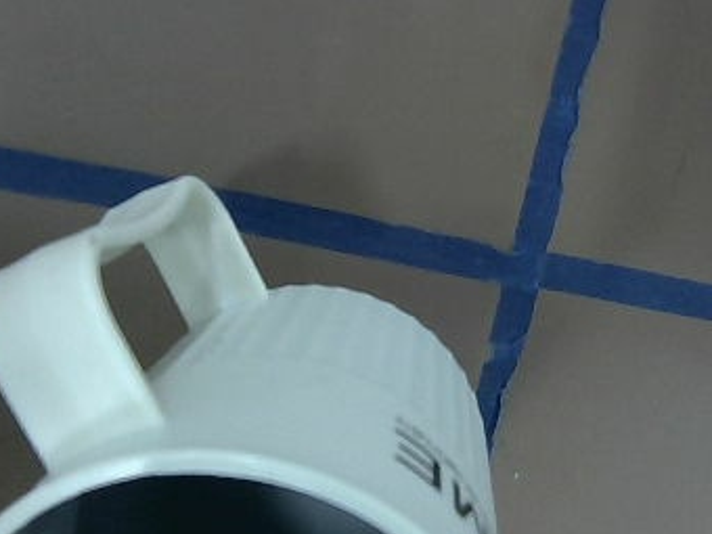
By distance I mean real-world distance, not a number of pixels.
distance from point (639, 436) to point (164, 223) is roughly 0.15 metres
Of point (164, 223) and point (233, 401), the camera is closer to point (233, 401).
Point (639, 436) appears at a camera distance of 0.26 metres.
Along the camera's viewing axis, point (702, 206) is 0.25 metres out.
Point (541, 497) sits 0.26 metres from the camera.
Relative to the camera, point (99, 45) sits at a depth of 0.23 metres.
